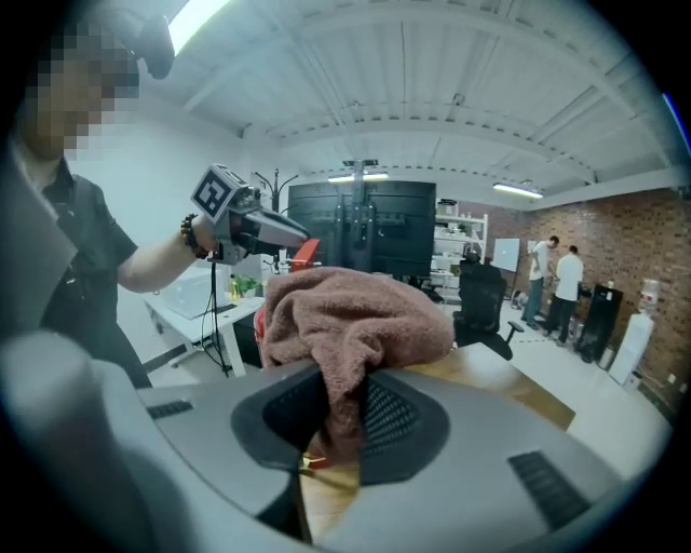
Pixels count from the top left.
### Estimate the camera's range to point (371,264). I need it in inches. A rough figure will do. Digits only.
43

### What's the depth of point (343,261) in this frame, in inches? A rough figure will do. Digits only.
49

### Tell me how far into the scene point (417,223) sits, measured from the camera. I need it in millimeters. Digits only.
1080

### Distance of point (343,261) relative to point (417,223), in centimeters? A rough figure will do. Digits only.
61

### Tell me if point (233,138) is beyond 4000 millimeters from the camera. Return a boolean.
False

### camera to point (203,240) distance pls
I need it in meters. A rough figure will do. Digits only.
0.23

